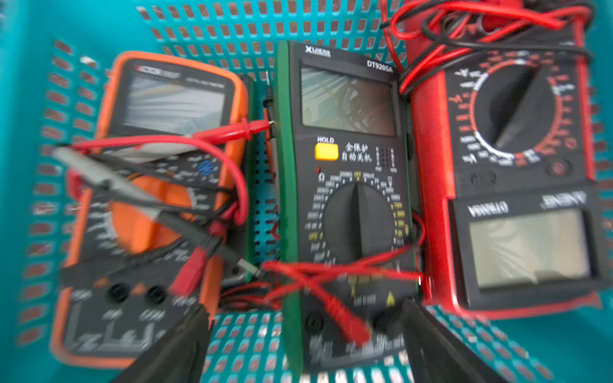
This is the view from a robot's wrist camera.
**Question:** In 'from the camera, the green-edged multimeter @ (x=348, y=199) is on the ___ of the orange multimeter @ (x=159, y=199)', which option is incorrect, left or right?
Options: right | left
**Answer:** left

**Question:** Is the orange multimeter @ (x=159, y=199) most distant from the right or left edge of the photo?
Options: right | left
**Answer:** right

